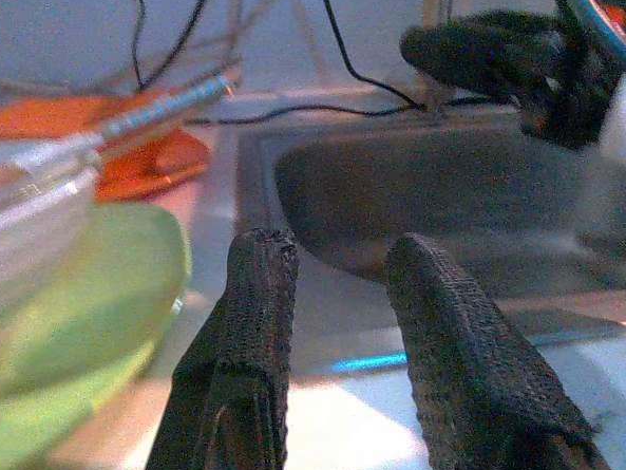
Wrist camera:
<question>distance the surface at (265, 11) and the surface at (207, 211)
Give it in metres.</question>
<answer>0.311 m</answer>
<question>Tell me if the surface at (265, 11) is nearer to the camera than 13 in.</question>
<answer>no</answer>
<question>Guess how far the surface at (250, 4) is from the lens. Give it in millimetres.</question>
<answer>502 mm</answer>
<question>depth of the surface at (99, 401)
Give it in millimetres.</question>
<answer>152 mm</answer>
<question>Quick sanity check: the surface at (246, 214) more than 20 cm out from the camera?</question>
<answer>yes</answer>
